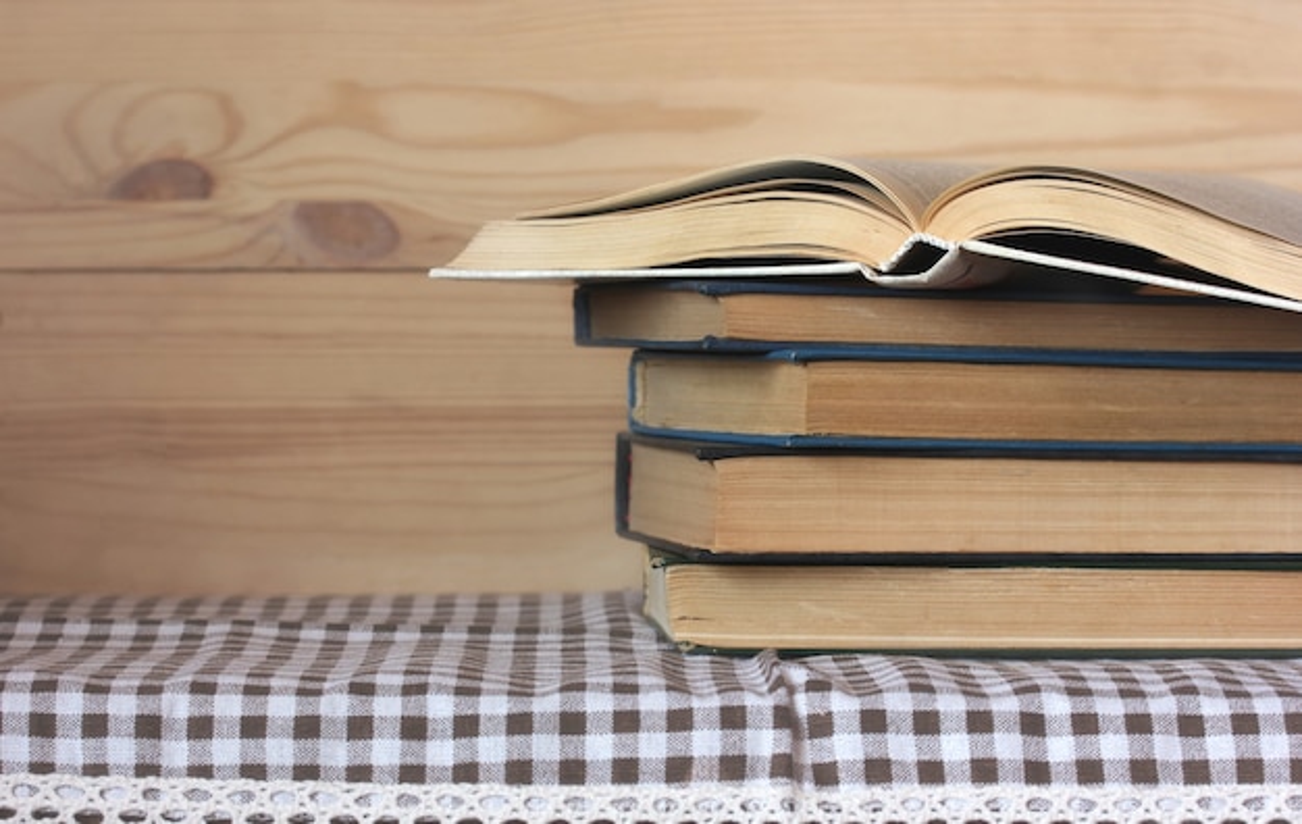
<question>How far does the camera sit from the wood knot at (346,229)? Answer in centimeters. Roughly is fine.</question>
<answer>82</answer>
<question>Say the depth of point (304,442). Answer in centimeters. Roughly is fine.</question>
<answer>82</answer>
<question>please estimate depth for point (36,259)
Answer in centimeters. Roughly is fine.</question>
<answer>81</answer>
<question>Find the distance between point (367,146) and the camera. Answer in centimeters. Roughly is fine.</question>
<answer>82</answer>
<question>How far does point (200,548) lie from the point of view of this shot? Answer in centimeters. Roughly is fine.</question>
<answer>82</answer>
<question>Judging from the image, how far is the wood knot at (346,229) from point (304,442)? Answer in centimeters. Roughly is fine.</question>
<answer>8</answer>
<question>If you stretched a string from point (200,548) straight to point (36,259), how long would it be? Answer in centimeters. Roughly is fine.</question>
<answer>11</answer>
